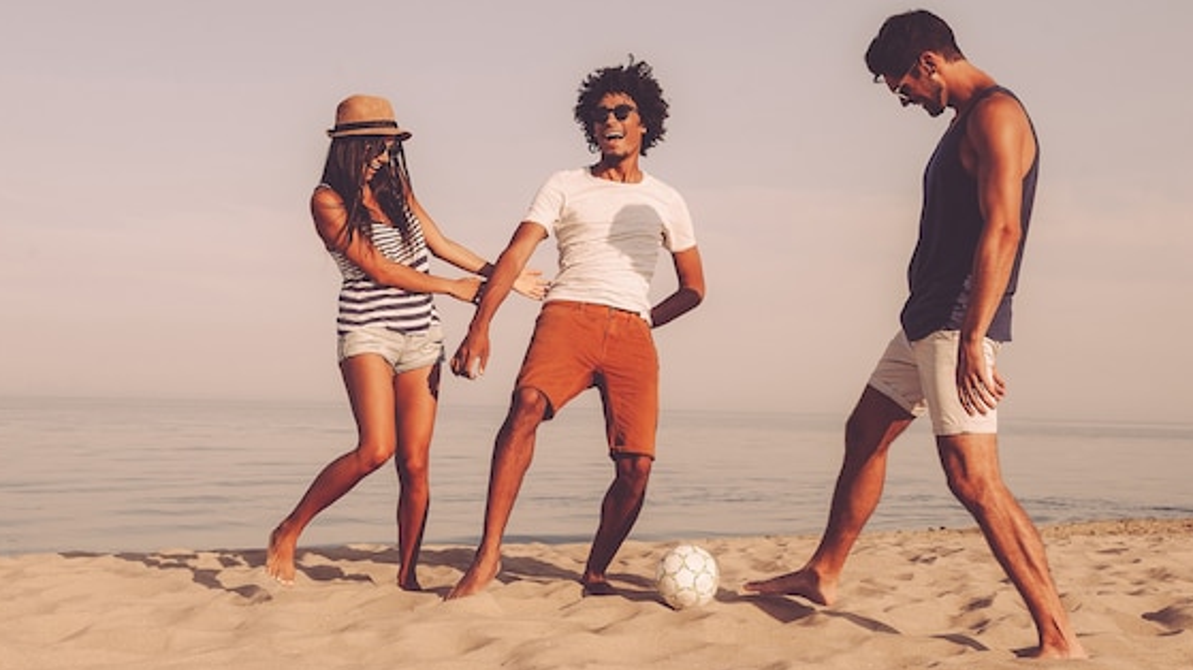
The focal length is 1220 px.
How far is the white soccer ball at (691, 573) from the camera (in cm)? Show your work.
Opposite edges: (687, 543), (687, 610)
Physical span: about 28.6 cm
Span in pixels = 610 - 543 = 67 px
Depth = focal length * physical span / span in pixels = 1220 * 28.6 / 67 = 520.8 cm
